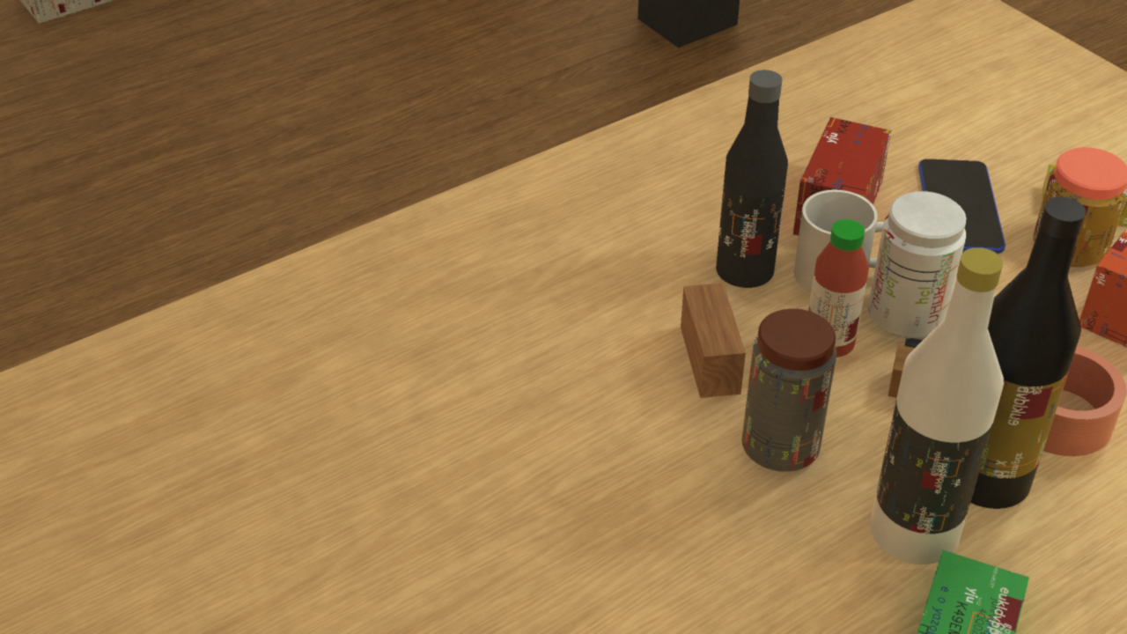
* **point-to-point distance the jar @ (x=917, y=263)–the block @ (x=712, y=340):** 0.2m.
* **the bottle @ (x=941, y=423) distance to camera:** 1.1m.
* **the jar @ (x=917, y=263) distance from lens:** 1.4m.
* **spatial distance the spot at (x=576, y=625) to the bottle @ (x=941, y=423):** 0.3m.
